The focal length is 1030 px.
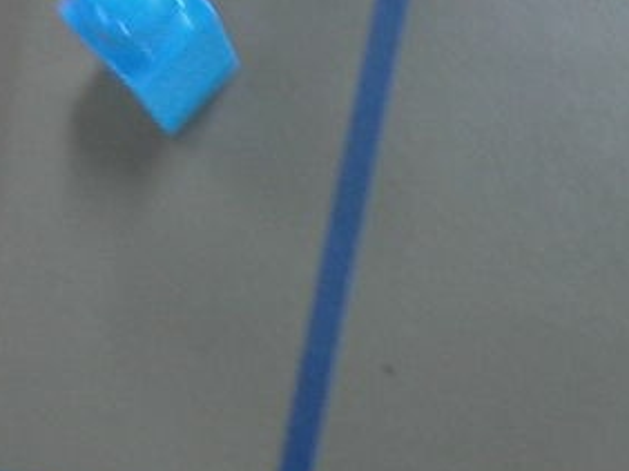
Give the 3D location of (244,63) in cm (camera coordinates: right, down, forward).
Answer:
(-2.3, -5.6, 34.7)

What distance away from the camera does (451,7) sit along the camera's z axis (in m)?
0.34

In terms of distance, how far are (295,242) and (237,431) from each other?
63 millimetres

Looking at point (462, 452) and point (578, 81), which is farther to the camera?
point (578, 81)

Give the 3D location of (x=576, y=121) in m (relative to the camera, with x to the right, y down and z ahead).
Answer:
(0.083, -0.036, 0.330)

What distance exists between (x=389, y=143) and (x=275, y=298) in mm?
61

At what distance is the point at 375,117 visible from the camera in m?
0.34

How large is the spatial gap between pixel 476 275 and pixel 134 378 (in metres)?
0.11

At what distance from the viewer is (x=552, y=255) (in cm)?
32.1

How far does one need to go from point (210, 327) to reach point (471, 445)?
9.0cm

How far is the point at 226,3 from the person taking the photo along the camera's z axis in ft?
1.16

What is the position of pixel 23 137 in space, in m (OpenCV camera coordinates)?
(-0.096, -0.032, 0.349)

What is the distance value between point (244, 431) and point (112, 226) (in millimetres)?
80

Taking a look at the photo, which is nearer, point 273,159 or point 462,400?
point 462,400

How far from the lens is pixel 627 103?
0.33 meters

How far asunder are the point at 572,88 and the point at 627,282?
6.4 centimetres

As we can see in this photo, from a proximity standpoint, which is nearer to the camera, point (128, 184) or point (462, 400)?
point (462, 400)

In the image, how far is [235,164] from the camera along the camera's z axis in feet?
1.11

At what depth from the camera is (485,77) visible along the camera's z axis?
337 mm

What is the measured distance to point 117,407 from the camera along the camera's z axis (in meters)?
0.33

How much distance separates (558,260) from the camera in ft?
1.05
